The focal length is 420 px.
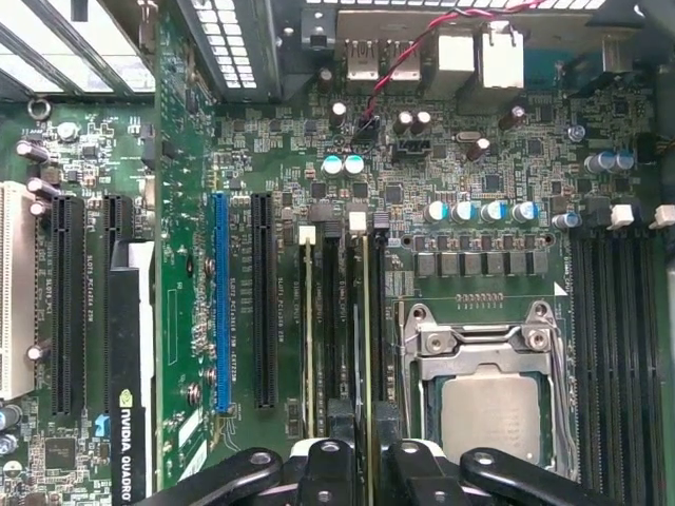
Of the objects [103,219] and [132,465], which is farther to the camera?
[103,219]

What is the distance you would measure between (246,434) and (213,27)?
15.6 cm

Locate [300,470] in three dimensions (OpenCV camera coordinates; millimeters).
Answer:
(-8, 49, 97)

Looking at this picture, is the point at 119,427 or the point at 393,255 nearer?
the point at 119,427

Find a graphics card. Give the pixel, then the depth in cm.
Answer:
(124, 369), 11.0 cm

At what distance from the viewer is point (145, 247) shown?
0.379 feet

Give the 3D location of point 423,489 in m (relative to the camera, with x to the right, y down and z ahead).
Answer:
(0.018, 0.047, 0.084)

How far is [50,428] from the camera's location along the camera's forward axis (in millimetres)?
174

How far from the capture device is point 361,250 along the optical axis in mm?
174

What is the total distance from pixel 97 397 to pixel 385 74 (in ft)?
0.603

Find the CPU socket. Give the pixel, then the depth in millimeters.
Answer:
[487, 405], 179 millimeters

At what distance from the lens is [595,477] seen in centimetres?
18.5

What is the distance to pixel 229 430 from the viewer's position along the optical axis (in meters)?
0.179

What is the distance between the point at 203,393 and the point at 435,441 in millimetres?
99

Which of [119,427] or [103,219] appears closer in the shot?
[119,427]

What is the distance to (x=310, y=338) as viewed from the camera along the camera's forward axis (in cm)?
17.1

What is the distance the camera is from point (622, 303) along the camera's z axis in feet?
0.625

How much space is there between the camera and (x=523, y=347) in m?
0.185

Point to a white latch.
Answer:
(358, 221)

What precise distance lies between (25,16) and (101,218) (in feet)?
0.256
